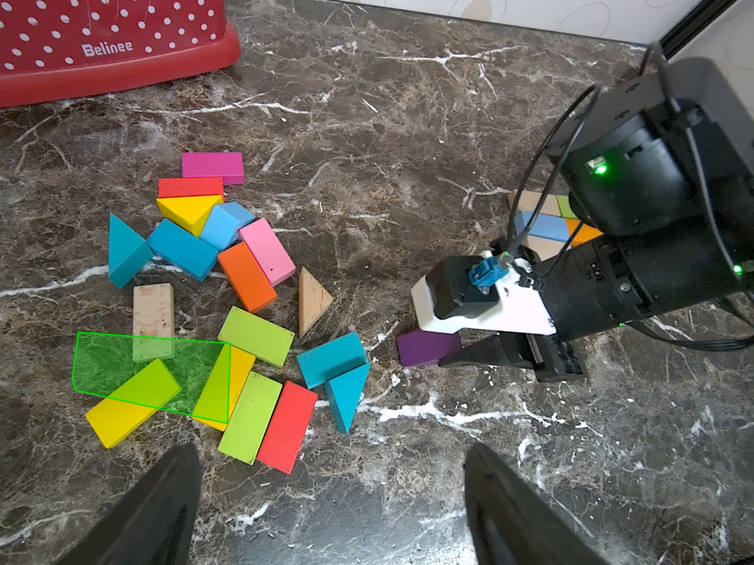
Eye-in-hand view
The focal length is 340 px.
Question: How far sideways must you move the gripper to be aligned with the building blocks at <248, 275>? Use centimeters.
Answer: 7.3 to the left

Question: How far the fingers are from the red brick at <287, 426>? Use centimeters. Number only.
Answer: 19.8

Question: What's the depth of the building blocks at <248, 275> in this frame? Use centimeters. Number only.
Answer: 31.7

